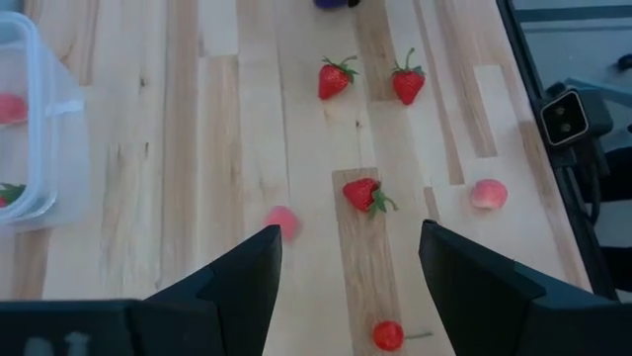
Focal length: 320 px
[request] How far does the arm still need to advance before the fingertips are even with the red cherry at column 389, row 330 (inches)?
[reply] 4in.
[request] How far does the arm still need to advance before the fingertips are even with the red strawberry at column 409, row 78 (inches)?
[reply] 10in.
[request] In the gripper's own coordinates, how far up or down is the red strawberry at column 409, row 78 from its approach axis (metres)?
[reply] 0.04m up.
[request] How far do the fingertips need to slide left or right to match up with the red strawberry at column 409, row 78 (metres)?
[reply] 0.08m to the right.
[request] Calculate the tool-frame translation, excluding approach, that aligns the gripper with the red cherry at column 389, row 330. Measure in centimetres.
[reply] 5cm to the right / 15cm down.
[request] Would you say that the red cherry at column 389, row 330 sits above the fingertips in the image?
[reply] No.
